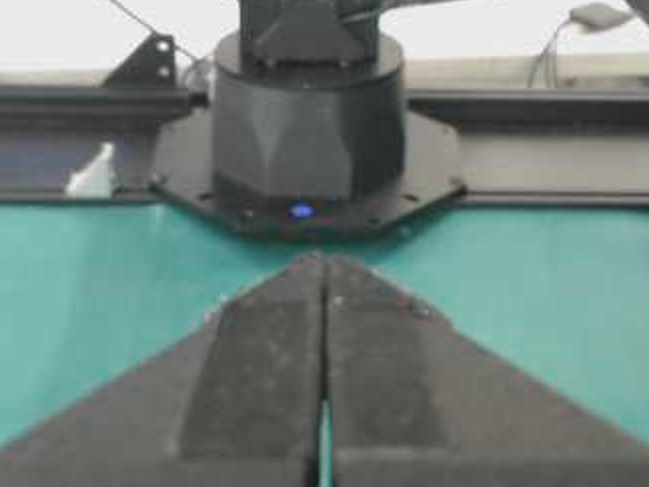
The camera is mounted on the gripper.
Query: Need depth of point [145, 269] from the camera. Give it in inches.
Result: 29 in
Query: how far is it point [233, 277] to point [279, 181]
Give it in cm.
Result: 8 cm
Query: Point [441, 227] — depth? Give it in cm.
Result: 80 cm
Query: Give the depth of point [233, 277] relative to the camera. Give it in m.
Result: 0.73 m
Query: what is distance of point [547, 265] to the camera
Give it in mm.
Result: 758 mm
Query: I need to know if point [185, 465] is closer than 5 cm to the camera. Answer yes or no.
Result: No
